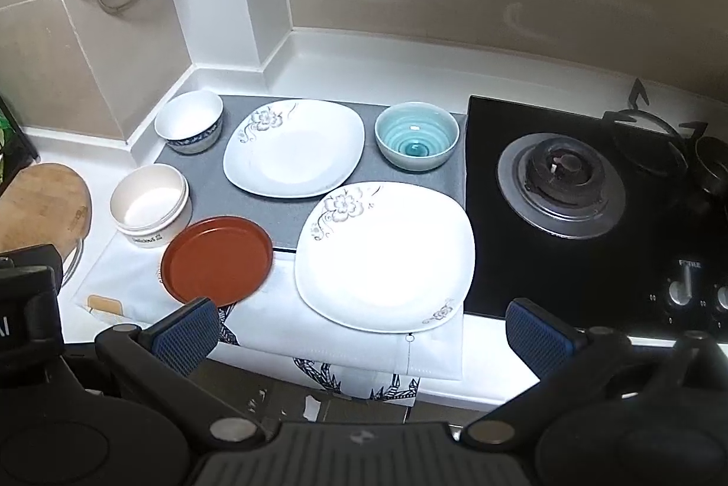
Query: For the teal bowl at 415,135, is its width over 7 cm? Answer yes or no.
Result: Yes
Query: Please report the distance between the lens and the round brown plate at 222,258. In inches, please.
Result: Approx. 21.6 in
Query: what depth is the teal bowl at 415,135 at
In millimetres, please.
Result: Approx. 675 mm
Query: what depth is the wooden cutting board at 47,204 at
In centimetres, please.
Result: Approx. 62.2 cm
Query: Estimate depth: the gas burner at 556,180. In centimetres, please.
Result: Approx. 57.2 cm
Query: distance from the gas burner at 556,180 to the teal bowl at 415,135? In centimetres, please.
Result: Approx. 22.5 cm
